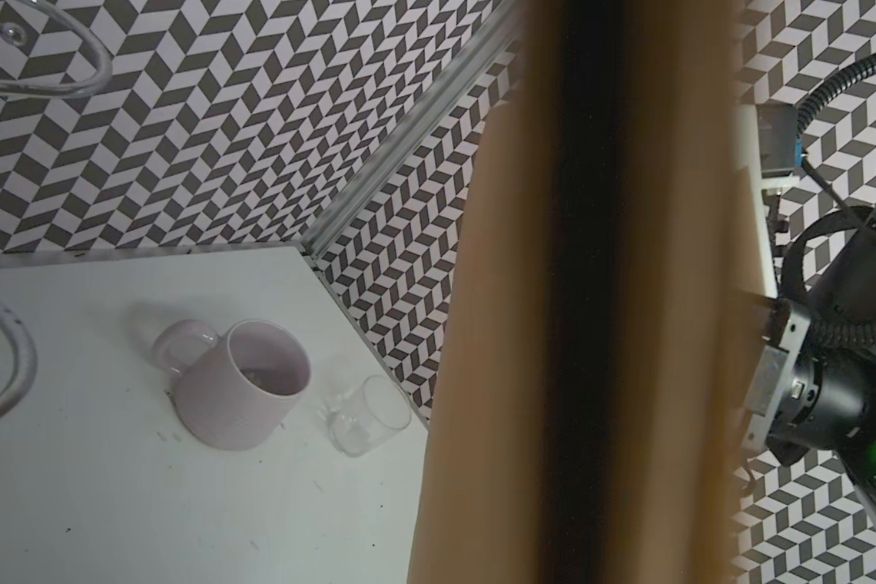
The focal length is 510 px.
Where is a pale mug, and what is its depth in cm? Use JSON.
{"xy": [240, 398], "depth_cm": 48.5}
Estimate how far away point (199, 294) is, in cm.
60.3
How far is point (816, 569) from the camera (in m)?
0.706
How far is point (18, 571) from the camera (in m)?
0.354
